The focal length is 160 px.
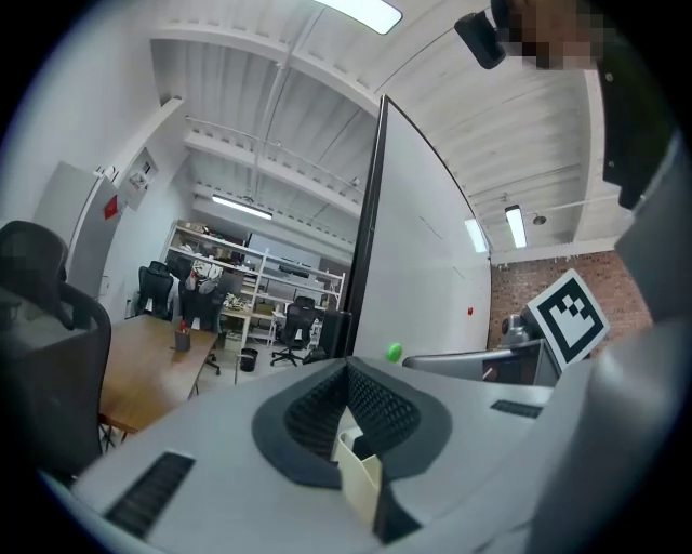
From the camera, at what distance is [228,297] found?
282.4 centimetres

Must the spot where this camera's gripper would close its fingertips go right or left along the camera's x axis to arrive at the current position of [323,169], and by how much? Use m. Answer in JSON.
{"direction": "left", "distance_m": 0.397}

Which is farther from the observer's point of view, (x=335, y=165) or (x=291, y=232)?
(x=291, y=232)

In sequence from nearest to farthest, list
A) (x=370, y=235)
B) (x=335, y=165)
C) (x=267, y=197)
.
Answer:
(x=370, y=235), (x=335, y=165), (x=267, y=197)

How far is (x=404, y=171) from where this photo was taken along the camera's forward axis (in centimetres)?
33.1

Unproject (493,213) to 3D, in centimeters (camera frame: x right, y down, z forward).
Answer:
(275.4, -115.8, 238.8)

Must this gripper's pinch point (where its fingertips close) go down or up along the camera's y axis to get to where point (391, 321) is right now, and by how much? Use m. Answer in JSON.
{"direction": "down", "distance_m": 0.025}

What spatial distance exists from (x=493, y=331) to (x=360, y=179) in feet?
13.897

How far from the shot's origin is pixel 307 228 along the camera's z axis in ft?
14.852

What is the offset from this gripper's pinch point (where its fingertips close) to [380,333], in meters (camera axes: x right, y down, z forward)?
(0.041, 0.038, 0.131)

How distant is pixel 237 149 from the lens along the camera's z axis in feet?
6.338

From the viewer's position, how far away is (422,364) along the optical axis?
13.2 cm

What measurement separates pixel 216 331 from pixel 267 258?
2.511 m

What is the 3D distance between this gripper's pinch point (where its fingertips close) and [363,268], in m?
0.135

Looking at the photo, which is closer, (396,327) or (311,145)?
(396,327)

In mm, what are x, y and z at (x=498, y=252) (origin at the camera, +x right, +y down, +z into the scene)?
(3782, -554, 3228)

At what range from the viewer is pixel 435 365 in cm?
12.2

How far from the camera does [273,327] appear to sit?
346.0 cm

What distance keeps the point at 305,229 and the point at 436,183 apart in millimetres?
4427

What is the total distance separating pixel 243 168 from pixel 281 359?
3.669 m

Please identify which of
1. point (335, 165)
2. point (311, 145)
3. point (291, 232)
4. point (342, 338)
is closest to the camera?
point (342, 338)

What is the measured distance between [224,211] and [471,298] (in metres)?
5.283

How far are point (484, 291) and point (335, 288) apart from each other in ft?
15.482

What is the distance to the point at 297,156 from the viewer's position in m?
2.127

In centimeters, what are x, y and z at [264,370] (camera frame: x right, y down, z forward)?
(-136.7, 156.9, 227.7)

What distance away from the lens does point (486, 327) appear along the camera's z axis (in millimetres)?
891

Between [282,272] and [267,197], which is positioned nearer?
[267,197]
